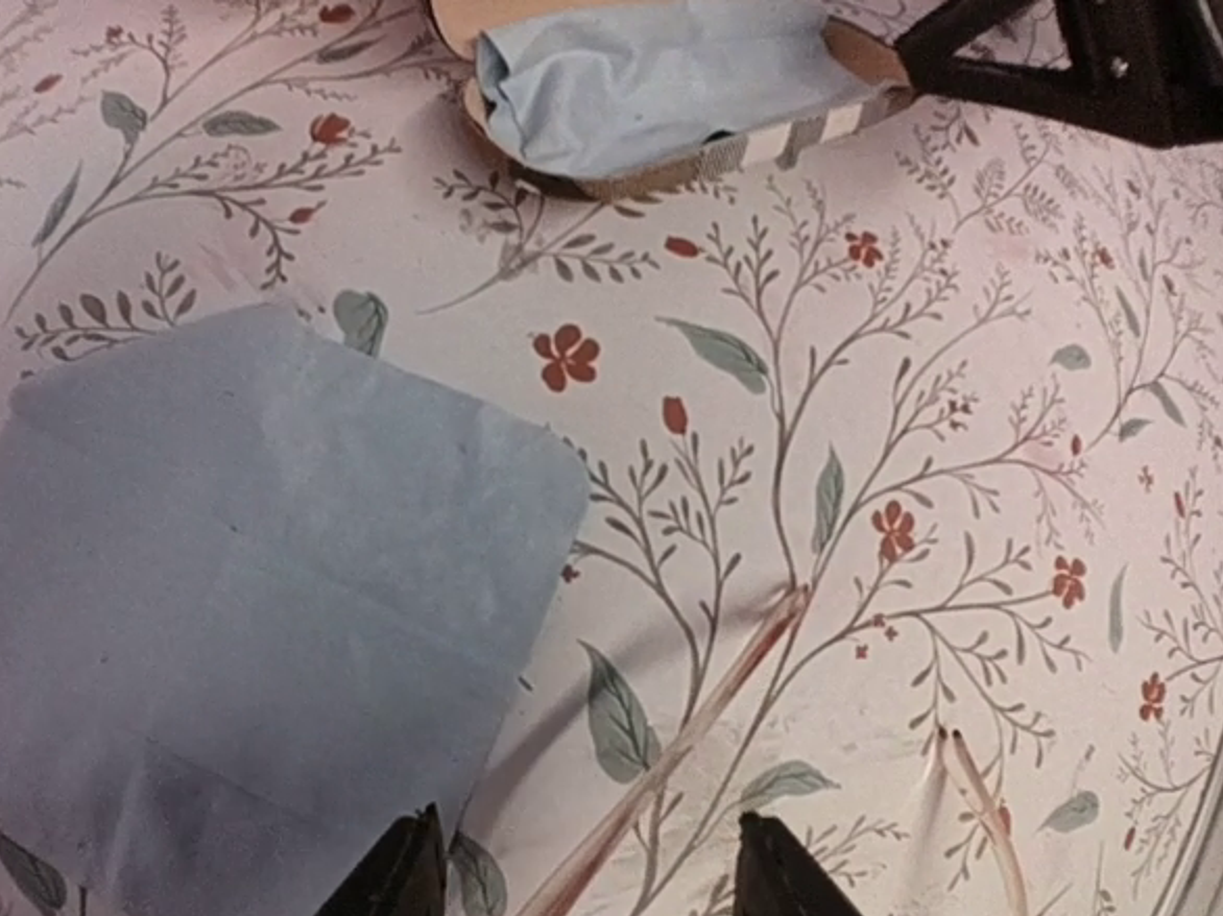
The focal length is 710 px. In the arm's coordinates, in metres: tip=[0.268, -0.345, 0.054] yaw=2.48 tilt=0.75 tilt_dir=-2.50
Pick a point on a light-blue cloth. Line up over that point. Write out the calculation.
Light-blue cloth: pixel (604, 92)
Going straight down, the gripper lands at: (533, 799)
Error right in the image ≈ 0.014 m
Error up in the image ≈ 0.179 m
Image right, in the arm's axes = (cos(yaw), sin(yaw)) = (cos(2.48), sin(2.48)) = (-0.789, 0.614)
Image up, in the arm's axes = (-sin(yaw), cos(yaw)) = (-0.614, -0.789)
Move = error right * image right + error up * image up = 0.014 * (-0.789, 0.614) + 0.179 * (-0.614, -0.789) = (-0.121, -0.133) m
Target = tip + move = (0.268, -0.345) + (-0.121, -0.133) = (0.147, -0.478) m
Length of the move = sqrt((-0.121)^2 + (-0.133)^2) = 0.180 m
Already lined up (within 0.02 m)? 0.180 >= 0.02, so no
